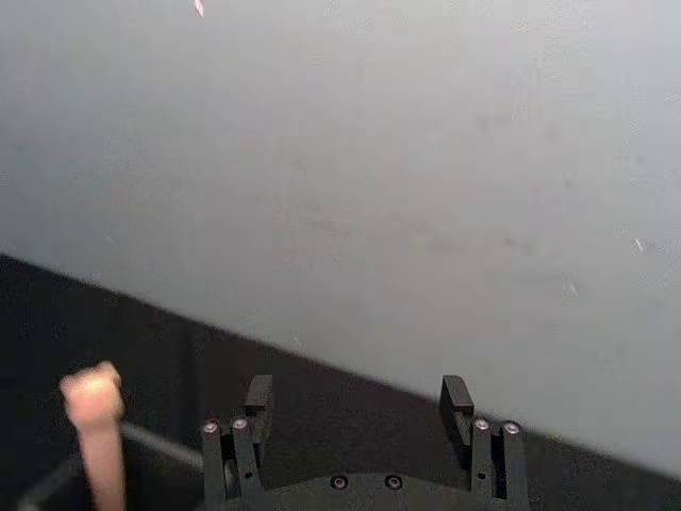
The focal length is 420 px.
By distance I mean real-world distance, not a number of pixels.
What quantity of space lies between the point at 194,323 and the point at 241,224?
0.146 m

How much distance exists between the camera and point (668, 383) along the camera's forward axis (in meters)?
0.374

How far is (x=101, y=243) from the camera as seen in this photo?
569 mm

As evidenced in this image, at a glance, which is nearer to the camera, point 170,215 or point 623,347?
point 623,347

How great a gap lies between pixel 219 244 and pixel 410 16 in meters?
0.314

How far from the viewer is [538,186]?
36.2 cm

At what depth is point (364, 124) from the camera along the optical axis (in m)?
0.400

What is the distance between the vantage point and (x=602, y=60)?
0.319 m

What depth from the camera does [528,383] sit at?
41.9 cm

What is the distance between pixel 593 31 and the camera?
316mm

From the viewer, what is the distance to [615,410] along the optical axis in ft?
1.303

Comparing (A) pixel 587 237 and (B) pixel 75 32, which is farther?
(B) pixel 75 32

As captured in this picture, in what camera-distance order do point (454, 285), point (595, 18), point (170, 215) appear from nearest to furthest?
point (595, 18) → point (454, 285) → point (170, 215)

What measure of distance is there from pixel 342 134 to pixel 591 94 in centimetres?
21.3

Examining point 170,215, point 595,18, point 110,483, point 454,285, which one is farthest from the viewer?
point 170,215

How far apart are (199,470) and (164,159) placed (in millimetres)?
400

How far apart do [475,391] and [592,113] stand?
28.6 cm

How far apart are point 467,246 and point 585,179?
11.3 centimetres

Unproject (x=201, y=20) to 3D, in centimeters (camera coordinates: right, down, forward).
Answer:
(-14.0, -24.1, 42.6)

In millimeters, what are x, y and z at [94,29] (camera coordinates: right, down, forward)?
(-278, -259, 475)

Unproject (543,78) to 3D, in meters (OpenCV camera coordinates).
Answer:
(0.166, -0.144, 0.336)

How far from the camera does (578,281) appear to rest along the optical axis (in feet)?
1.229
